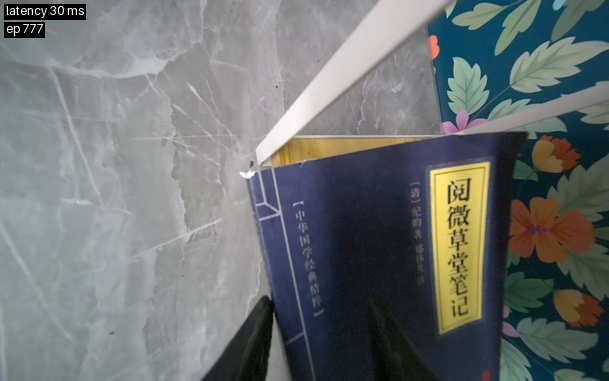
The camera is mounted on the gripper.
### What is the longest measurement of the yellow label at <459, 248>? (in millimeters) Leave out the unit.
89

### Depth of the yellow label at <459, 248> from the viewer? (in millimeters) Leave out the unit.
120

